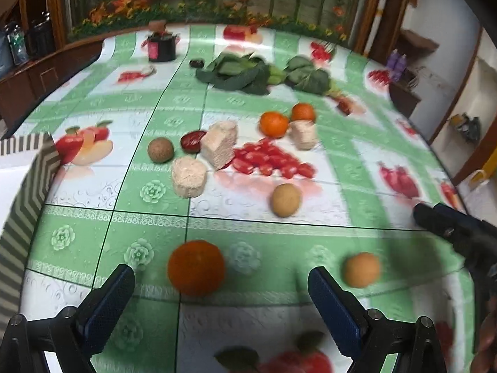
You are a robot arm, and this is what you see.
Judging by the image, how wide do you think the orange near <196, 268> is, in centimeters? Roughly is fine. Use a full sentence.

The orange near <196, 268> is roughly 3 cm across.

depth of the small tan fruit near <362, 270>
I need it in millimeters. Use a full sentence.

The range from the camera to the small tan fruit near <362, 270> is 118 mm.

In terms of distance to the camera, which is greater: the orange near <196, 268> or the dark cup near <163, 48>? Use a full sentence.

In this photo, of the orange near <196, 268> and the dark cup near <163, 48>, the more distant one is the dark cup.

